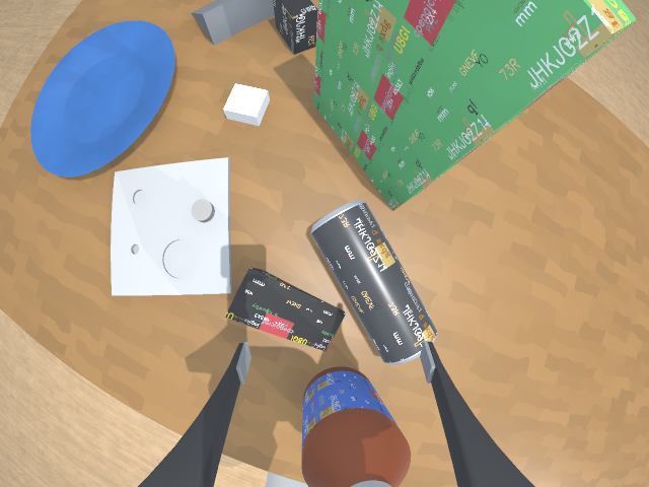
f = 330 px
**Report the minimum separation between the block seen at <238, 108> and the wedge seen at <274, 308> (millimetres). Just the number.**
140

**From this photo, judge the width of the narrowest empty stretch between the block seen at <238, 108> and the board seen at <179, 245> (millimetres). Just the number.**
42

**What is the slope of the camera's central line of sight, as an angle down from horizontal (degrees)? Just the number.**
83

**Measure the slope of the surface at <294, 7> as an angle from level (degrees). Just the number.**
1

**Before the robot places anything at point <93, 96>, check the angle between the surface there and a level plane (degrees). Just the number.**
0

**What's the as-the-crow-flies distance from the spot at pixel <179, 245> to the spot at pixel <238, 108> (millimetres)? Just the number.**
141

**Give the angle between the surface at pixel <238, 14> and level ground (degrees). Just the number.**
90

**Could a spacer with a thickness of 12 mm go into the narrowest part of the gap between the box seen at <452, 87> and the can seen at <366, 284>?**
yes

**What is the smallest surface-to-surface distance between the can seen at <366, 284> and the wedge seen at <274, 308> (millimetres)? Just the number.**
15

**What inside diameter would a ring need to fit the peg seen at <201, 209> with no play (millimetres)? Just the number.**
20

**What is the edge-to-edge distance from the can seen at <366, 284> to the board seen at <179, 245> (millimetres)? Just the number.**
75

